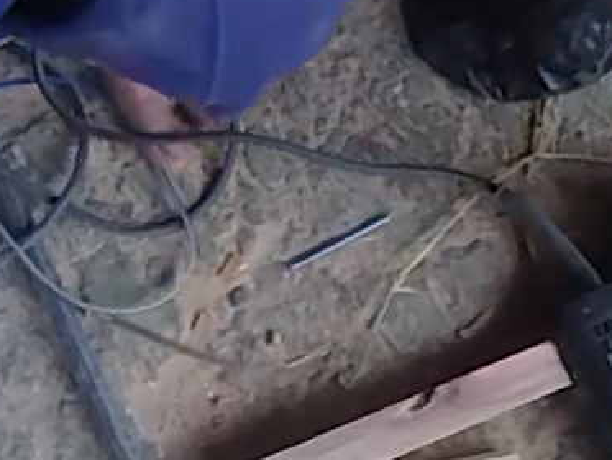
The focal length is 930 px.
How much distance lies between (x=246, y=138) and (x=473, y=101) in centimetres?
15.7

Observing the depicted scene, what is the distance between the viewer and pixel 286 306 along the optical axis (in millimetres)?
609

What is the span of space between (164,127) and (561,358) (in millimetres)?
286

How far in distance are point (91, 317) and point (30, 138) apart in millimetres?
129

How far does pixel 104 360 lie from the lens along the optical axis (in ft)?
1.898

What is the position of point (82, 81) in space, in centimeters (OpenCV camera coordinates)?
(-15.2, -10.1, 61.9)

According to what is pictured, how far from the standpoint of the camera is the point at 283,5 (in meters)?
0.261

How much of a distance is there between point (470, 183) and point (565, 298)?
9.6cm

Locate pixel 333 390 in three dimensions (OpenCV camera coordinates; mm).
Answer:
(17, 104, 606)

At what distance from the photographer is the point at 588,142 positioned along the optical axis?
66.1 cm

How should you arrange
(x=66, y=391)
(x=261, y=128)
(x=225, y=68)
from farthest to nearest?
(x=261, y=128)
(x=66, y=391)
(x=225, y=68)

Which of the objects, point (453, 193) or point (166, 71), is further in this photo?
point (453, 193)

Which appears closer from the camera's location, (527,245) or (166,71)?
(166,71)

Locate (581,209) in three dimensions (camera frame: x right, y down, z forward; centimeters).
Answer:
(17.6, -1.3, 63.2)

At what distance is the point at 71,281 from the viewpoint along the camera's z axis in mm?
584

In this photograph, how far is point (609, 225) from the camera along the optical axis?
0.626 m

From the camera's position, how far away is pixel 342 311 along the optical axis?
0.611m

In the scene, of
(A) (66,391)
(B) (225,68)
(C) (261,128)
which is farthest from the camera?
(C) (261,128)

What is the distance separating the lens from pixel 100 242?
0.594 m

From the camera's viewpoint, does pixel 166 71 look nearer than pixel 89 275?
Yes

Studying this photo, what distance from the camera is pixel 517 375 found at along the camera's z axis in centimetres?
57.7

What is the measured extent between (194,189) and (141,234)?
0.151 ft

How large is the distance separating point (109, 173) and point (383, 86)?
19.7 cm
